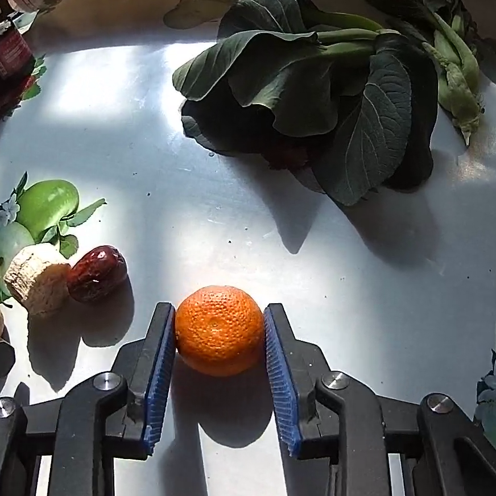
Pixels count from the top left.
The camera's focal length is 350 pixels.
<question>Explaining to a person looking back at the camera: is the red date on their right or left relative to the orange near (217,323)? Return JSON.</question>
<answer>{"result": "right"}</answer>
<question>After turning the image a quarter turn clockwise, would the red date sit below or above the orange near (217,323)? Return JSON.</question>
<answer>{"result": "above"}</answer>
